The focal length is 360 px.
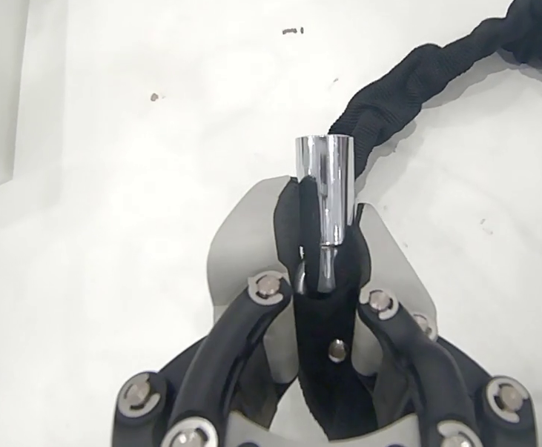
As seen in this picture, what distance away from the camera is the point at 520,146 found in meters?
0.132

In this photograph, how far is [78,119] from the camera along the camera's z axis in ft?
0.681

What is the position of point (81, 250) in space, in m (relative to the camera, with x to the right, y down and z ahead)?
(-0.088, 0.013, 0.178)

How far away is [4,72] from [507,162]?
282 mm

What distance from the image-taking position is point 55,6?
0.250 meters

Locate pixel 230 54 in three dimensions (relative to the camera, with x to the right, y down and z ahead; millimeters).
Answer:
(-22, -91, 191)

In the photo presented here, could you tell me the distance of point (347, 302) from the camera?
110mm

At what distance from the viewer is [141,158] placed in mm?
186

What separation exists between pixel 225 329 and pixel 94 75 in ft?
0.637

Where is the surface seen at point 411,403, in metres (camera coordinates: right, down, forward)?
(0.028, 0.036, 0.068)

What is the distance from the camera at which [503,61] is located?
0.145 metres

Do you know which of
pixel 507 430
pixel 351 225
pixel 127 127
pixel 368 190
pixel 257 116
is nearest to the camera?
pixel 507 430

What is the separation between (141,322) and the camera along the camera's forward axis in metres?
0.157

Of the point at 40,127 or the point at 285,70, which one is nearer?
the point at 285,70

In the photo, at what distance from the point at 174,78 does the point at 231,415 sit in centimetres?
17.8

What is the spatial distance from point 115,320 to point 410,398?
132 millimetres

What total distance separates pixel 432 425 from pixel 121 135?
0.190 metres

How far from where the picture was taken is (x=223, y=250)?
0.342 ft

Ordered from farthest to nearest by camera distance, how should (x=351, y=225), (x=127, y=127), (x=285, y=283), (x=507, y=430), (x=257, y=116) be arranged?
(x=127, y=127)
(x=257, y=116)
(x=351, y=225)
(x=285, y=283)
(x=507, y=430)

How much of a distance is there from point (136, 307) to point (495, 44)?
189mm

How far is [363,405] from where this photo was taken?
10.6cm

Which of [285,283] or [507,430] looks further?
[285,283]

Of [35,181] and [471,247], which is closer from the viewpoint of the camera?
[471,247]
